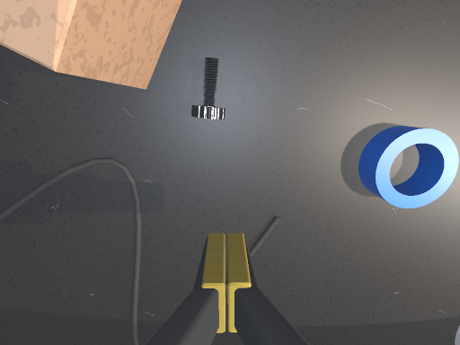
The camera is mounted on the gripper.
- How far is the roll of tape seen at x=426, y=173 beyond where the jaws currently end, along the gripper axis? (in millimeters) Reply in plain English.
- Measured along the approach axis, the fingertips are short of the roll of tape seen at x=426, y=173 by 54 millimeters.
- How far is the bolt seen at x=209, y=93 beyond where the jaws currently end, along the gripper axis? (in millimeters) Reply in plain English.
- Measured along the approach axis, the fingertips are short of the bolt seen at x=209, y=93 by 50 millimeters.
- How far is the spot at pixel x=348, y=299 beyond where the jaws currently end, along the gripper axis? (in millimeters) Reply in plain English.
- Measured along the approach axis, the fingertips are short of the spot at pixel x=348, y=299 by 62 millimeters.
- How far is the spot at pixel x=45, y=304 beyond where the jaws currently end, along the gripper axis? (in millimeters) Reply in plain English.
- Measured along the approach axis, the fingertips are short of the spot at pixel x=45, y=304 by 61 millimeters.
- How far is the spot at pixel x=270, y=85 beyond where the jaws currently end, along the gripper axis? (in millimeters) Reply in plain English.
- Measured along the approach axis, the fingertips are short of the spot at pixel x=270, y=85 by 63 millimeters.
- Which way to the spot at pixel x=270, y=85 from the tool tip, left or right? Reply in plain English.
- To reach the spot at pixel x=270, y=85, the hand has to go right.
